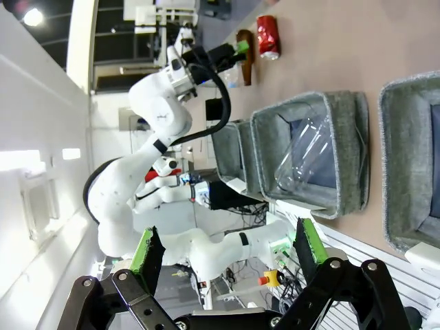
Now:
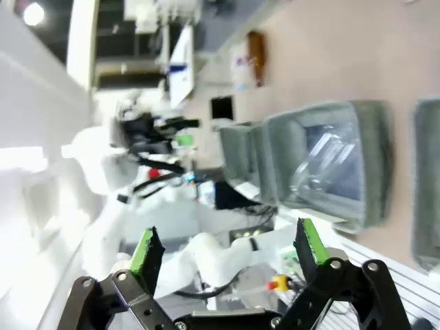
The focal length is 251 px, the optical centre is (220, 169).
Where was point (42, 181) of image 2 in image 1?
[41, 182]
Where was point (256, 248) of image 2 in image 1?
[246, 242]
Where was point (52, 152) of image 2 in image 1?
[51, 155]
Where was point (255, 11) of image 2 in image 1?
[250, 13]
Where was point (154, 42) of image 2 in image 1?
[153, 43]
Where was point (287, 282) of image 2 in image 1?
[278, 276]
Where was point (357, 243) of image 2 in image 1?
[337, 231]
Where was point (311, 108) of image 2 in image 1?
[289, 101]
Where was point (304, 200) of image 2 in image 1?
[288, 191]
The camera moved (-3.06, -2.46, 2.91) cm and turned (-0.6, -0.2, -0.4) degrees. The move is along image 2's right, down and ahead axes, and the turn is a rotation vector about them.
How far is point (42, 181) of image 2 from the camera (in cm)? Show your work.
In image 1: (41, 182)
Lens distortion: too large to triangulate
Estimated depth ≈ 239.0 cm
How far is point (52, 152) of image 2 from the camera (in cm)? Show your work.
In image 1: (51, 155)
Lens distortion: too large to triangulate
Estimated depth ≈ 274.7 cm
